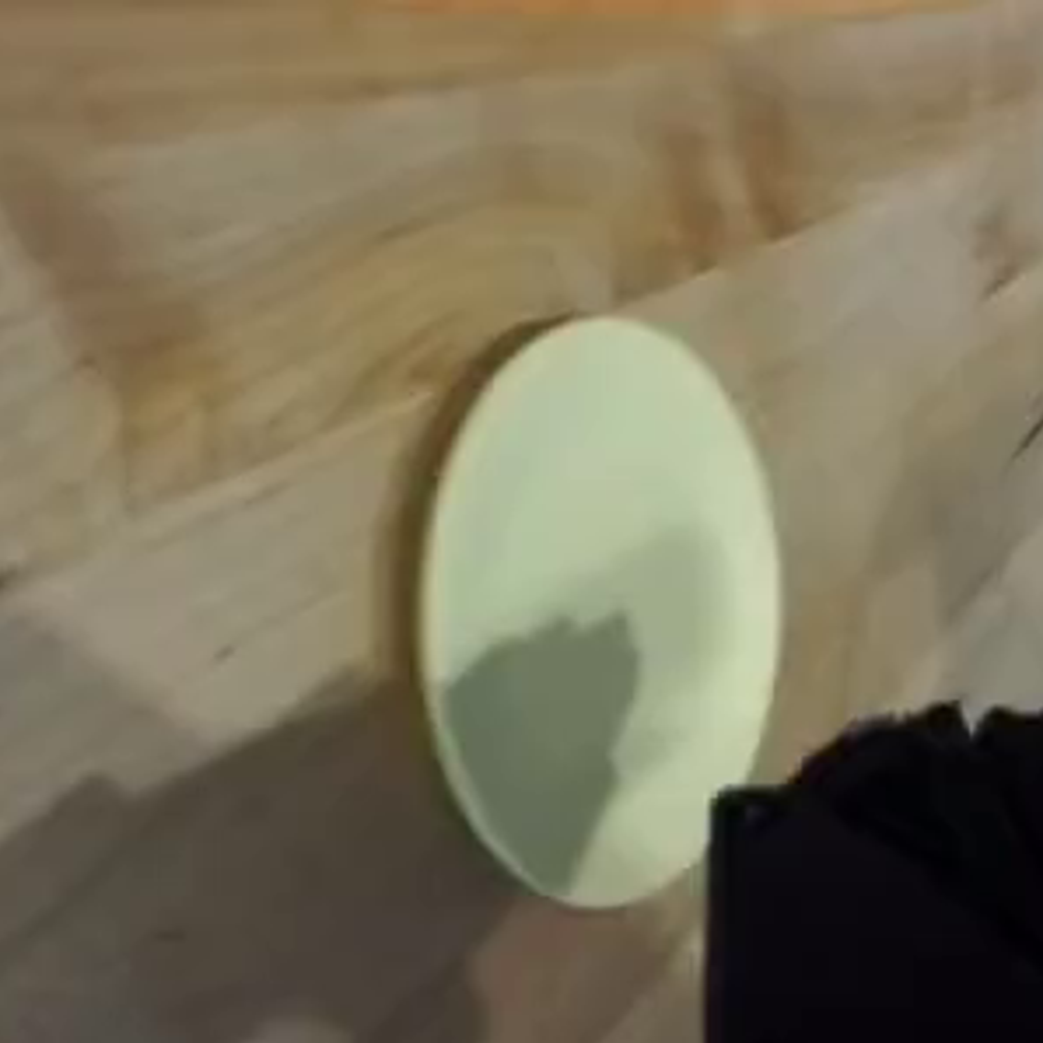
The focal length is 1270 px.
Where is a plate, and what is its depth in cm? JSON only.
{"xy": [603, 596], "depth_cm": 24.7}
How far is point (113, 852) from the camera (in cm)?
16.7
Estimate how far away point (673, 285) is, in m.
0.273
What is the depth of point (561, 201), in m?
0.241
